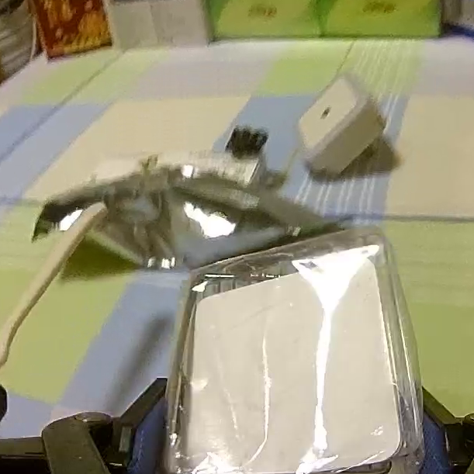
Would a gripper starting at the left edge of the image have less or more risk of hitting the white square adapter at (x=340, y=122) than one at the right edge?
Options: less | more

less

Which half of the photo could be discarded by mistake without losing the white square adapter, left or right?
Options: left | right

left

